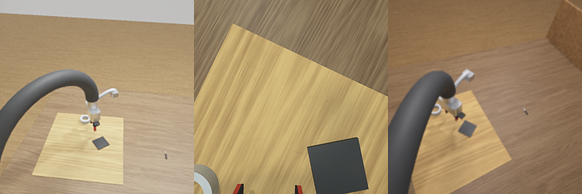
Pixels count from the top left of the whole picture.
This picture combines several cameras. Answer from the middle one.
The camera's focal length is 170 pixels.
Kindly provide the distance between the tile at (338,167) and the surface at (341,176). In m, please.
Somewhere around 0.010 meters.
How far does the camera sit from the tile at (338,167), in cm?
It's about 18.9 centimeters away.
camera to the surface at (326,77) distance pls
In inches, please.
Somewhere near 7.7 inches.
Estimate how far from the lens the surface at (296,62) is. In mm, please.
Somewhere near 192 millimeters.
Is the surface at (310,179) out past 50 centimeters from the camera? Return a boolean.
False
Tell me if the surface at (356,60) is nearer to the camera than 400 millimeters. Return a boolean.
True
